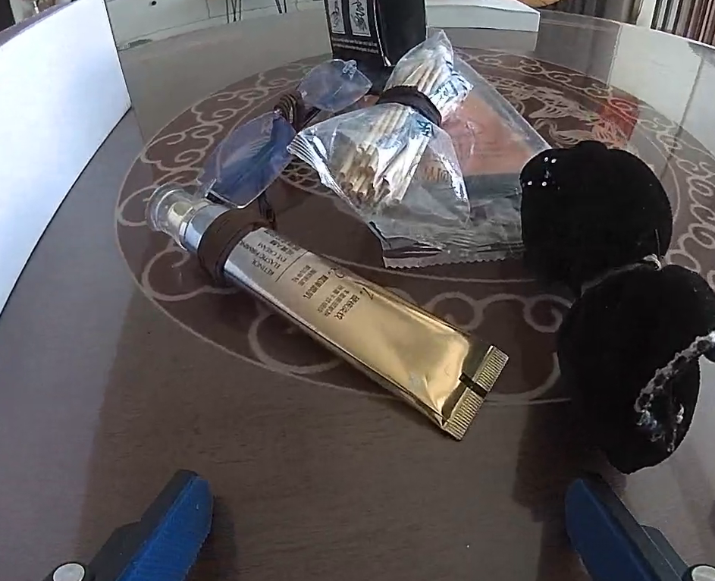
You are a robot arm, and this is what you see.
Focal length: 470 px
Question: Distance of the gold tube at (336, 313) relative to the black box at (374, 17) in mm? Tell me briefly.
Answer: Roughly 209 mm in a straight line.

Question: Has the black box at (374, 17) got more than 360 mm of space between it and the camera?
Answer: no

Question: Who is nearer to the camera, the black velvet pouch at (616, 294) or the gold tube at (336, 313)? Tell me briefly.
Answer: Going with the black velvet pouch.

